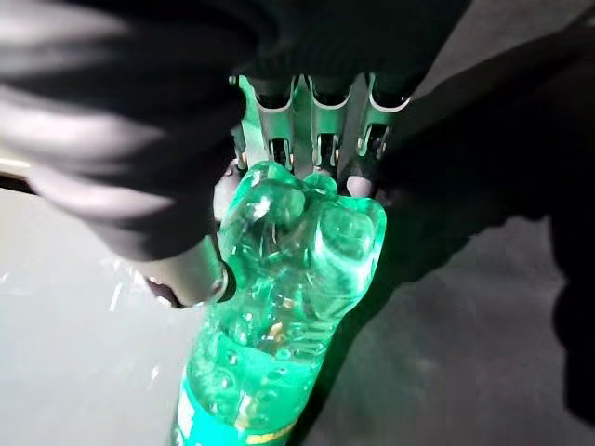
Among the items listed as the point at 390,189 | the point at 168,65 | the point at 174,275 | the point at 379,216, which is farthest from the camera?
the point at 390,189

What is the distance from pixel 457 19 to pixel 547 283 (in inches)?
4.58

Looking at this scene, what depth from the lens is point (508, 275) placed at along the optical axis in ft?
0.436

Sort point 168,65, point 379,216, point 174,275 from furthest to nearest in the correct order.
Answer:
point 379,216 > point 174,275 > point 168,65

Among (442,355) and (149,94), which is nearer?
(149,94)

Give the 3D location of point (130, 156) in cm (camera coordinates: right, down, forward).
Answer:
(-2.5, -1.3, 4.9)

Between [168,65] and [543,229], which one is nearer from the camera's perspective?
[168,65]

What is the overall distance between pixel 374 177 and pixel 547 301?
9.3cm

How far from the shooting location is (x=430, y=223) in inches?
6.01

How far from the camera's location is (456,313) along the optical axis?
139 millimetres

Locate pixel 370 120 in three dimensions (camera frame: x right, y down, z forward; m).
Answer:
(0.037, -0.050, 0.125)

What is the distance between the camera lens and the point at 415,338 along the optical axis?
144 millimetres

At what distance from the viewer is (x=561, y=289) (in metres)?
0.124

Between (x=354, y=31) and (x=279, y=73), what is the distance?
0.069 feet

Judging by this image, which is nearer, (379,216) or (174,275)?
(174,275)

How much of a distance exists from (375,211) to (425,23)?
6.2cm

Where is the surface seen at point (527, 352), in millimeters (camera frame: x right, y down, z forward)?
(103, 49, 124)

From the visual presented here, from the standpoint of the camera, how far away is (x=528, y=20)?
6.68 inches

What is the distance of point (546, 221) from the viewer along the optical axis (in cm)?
13.1

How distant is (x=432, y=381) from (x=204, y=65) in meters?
0.153

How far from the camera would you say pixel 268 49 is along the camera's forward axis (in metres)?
0.061

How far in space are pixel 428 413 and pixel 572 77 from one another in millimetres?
181

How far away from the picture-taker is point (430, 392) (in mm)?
135
